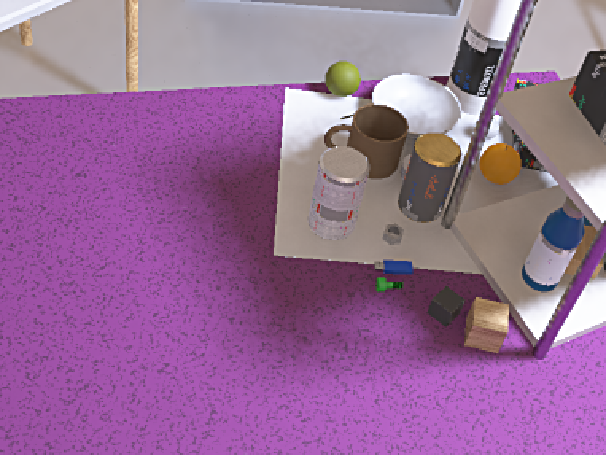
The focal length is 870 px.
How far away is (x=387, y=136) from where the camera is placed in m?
1.317

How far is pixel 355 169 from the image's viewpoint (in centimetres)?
112.0

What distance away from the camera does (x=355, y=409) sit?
3.397 ft

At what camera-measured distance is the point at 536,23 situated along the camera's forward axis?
2.757 metres

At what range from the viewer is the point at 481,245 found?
47.38 inches

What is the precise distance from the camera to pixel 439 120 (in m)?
1.382

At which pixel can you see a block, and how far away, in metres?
[487, 325], 1.080 metres

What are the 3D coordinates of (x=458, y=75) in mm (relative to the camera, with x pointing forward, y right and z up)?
(1376, 249, 244)

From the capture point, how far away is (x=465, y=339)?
111.2 centimetres

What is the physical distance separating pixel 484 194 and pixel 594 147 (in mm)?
291

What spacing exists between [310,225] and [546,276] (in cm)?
32.4

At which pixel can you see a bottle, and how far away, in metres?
(490, 23), 1.277 metres

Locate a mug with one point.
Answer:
[377, 128]

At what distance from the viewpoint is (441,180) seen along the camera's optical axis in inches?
46.09

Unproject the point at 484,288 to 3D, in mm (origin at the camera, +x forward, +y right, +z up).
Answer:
(1175, 245, -84)
